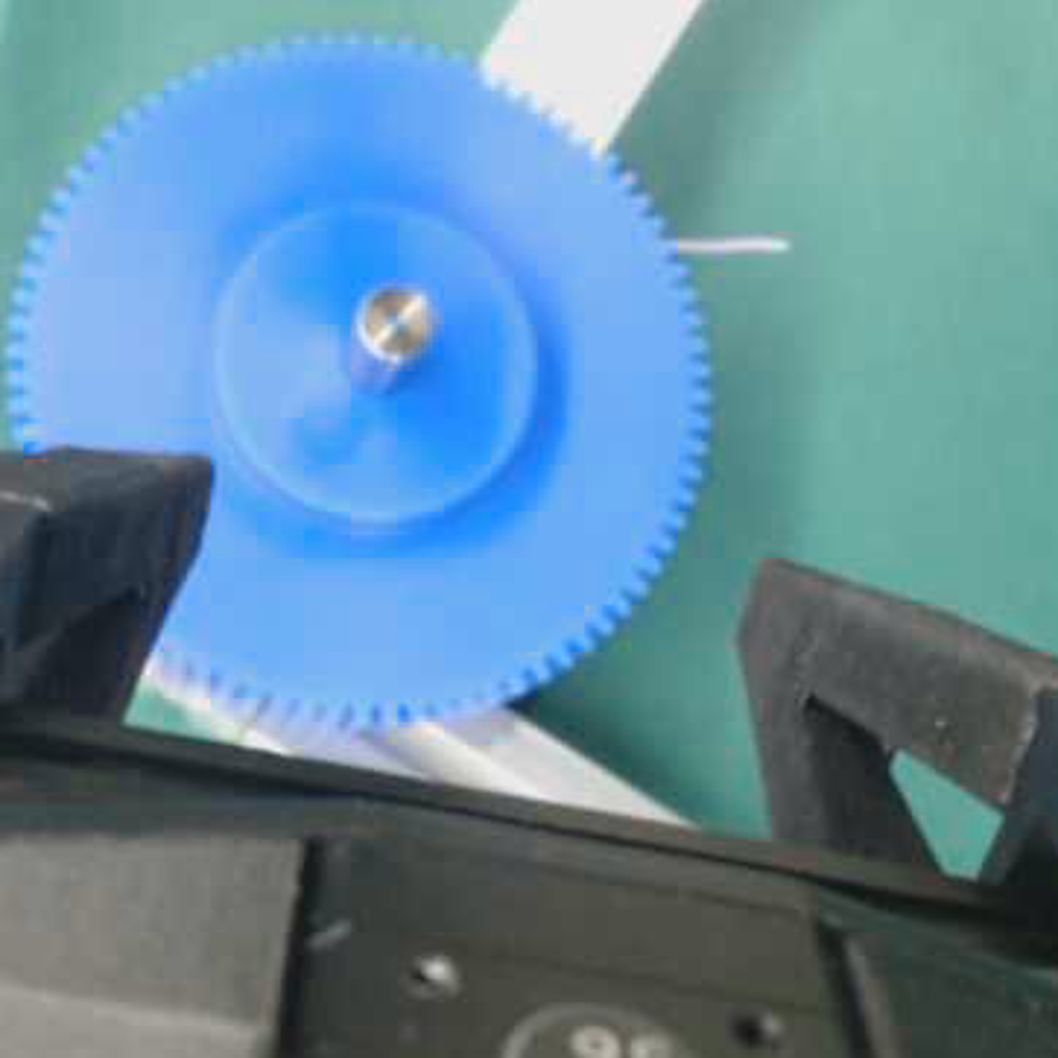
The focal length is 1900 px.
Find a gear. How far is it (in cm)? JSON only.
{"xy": [337, 273], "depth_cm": 30.9}
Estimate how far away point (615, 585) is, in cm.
32.1
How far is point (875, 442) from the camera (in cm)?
37.3
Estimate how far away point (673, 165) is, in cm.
37.1
